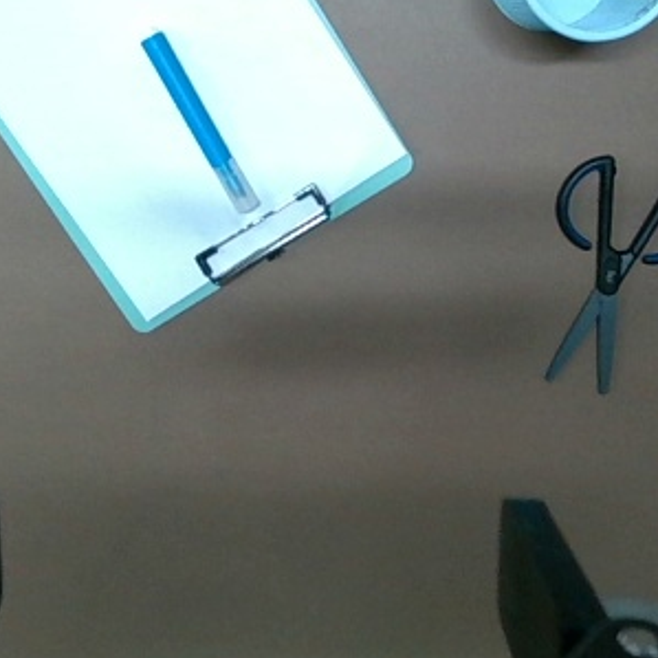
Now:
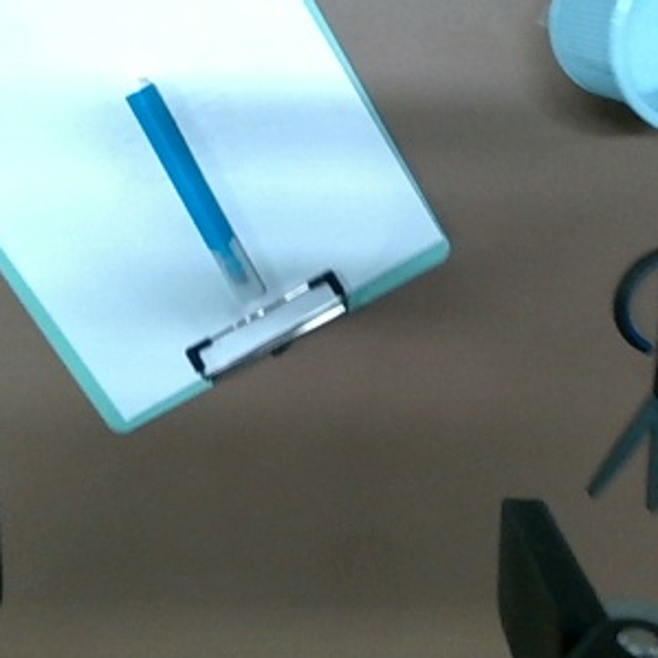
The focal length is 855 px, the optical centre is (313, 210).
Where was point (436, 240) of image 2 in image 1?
[401, 155]
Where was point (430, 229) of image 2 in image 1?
[395, 146]
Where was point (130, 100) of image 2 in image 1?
[144, 44]
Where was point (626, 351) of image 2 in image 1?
[569, 248]
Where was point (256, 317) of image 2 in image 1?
[253, 227]
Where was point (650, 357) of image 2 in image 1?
[591, 254]
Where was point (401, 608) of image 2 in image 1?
[389, 487]
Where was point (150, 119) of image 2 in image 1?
[161, 61]
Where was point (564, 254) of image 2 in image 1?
[510, 164]
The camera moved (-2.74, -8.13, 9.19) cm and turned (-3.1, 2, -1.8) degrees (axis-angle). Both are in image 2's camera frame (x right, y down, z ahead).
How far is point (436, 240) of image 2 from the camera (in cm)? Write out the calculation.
In image 1: (401, 155)
Lens distortion: small
With the camera's turn undone = (401, 155) rotated by (3.1, -2, 1.8) degrees = (374, 111)
Disparity in y = 111 - 240 = -129 px
Pixels from centre = 111 - 210 = -99 px
Depth = (focal length * move down - pixels from centre * move ahead) / disparity = (855 * (-8.13) - (-99) * 9.19) / (-129) = (-6951.15 - (-909.81)) / (-129) = -6041.34 / (-129) = 46.8 cm
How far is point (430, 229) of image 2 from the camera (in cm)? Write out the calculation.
In image 1: (395, 146)
Lens distortion: small
With the camera's turn undone = (395, 146) rotated by (3.1, -2, 1.8) degrees = (368, 102)
Disparity in y = 102 - 229 = -127 px
Pixels from centre = 102 - 210 = -108 px
Depth = (focal length * move down - pixels from centre * move ahead) / disparity = (855 * (-8.13) - (-108) * 9.19) / (-127) = (-6951.15 - (-992.52)) / (-127) = -5958.63 / (-127) = 46.9 cm
